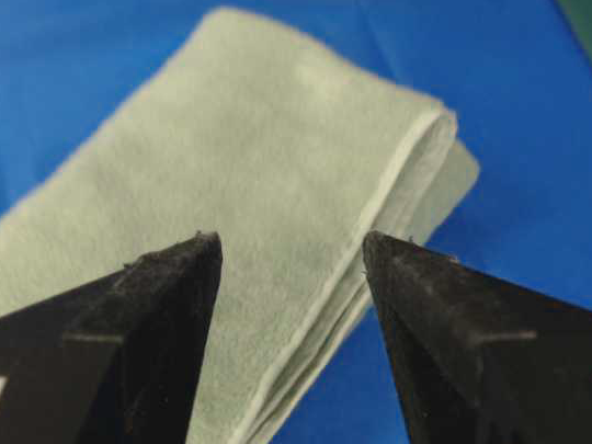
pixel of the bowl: no bowl visible
